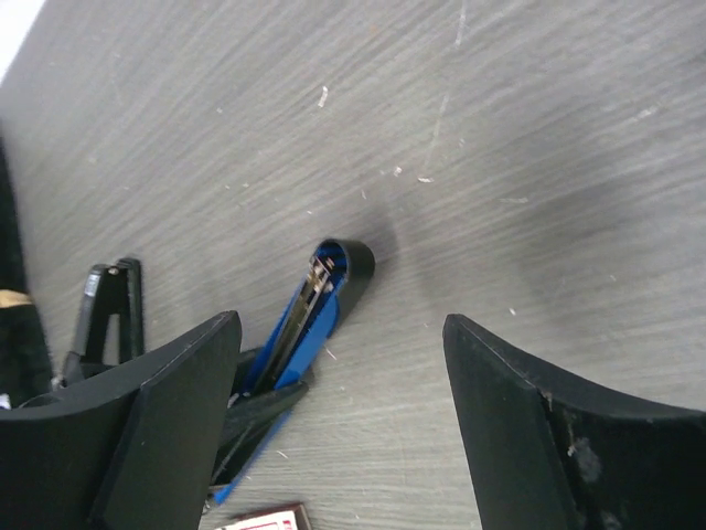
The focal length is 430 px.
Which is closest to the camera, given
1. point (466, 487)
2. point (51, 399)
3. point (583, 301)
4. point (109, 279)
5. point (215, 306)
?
point (51, 399)

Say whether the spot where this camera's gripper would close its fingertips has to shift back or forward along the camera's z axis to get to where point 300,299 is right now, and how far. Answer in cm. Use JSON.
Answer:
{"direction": "forward", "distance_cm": 9.0}

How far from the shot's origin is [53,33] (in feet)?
1.596

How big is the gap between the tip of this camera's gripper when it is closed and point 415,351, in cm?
10.6

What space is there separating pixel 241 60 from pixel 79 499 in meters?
0.308

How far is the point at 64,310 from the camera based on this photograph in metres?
0.532

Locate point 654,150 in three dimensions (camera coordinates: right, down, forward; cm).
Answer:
(12.3, -4.8, 17.1)

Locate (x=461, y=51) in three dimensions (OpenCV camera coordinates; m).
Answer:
(0.057, -0.108, 0.214)

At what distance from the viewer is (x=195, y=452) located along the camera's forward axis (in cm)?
10.8

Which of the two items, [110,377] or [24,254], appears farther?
[24,254]

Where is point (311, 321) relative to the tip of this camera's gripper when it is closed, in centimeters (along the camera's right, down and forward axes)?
(-1.7, 1.0, 8.8)

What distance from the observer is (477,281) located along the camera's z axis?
0.219 metres

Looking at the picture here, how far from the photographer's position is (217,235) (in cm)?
34.0

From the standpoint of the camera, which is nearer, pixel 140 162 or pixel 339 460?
pixel 339 460

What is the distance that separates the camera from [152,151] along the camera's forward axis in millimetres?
386

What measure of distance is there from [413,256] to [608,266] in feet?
0.308

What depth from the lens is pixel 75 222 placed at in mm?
492

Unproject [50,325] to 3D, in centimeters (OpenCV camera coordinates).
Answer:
(-38.9, 7.2, 56.3)

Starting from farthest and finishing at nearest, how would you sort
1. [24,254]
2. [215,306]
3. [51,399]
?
1. [24,254]
2. [215,306]
3. [51,399]

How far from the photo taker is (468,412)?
121 millimetres

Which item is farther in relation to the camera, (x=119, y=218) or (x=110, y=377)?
(x=119, y=218)

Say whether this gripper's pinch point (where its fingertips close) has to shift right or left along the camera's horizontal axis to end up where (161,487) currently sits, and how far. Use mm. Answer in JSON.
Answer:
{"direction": "left", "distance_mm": 36}

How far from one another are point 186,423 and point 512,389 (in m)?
0.074

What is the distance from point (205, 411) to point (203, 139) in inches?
10.91

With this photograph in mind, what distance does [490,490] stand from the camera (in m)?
0.103

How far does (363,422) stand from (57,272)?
46.4cm

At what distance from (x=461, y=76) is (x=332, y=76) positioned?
84 mm
